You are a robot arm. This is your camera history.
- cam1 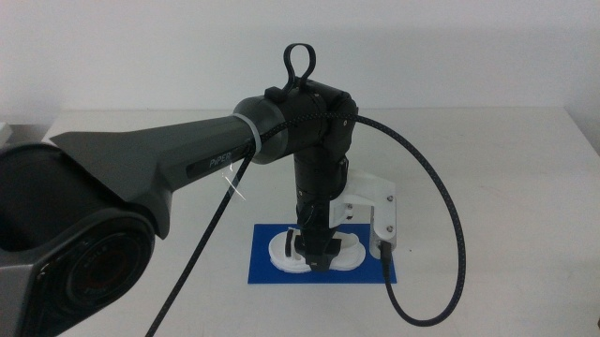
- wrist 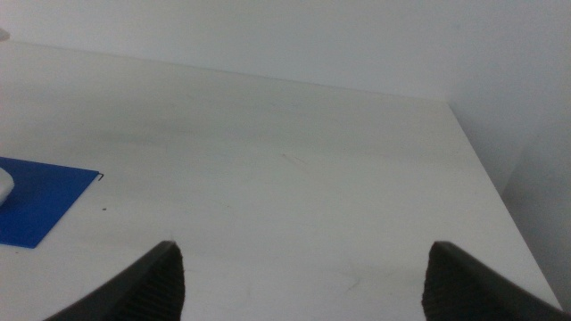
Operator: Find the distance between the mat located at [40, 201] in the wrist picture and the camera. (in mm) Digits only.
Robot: 346
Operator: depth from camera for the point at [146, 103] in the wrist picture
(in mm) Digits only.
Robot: 527
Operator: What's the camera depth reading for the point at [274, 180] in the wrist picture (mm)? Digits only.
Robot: 413
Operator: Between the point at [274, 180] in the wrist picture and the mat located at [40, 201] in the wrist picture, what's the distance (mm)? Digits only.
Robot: 209
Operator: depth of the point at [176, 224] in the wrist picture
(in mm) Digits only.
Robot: 341
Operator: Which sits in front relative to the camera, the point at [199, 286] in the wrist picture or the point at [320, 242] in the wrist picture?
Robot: point at [199, 286] in the wrist picture
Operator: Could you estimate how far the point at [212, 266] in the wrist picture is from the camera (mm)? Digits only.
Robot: 307
